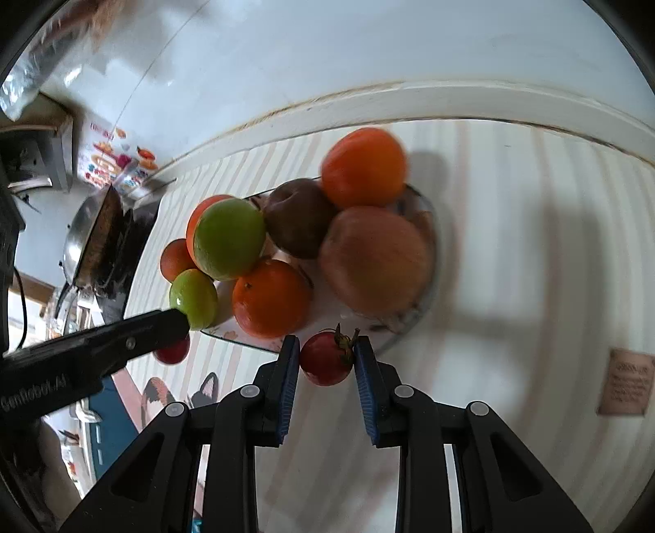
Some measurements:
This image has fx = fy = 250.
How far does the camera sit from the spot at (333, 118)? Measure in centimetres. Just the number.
27.1
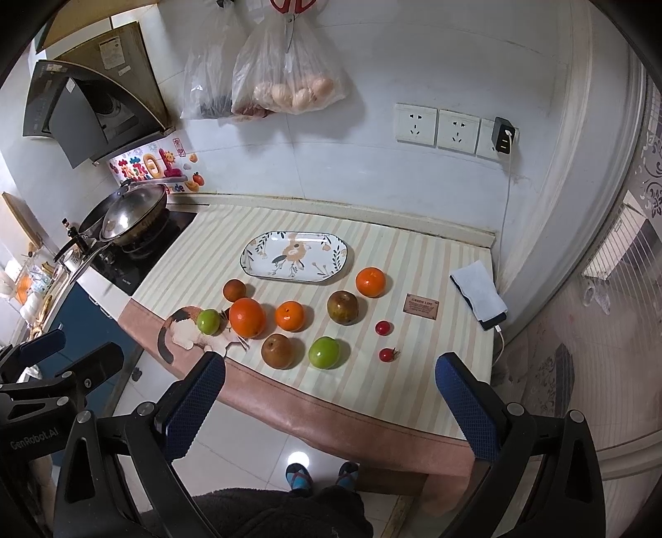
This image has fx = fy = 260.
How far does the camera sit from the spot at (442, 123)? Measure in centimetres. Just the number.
41.9
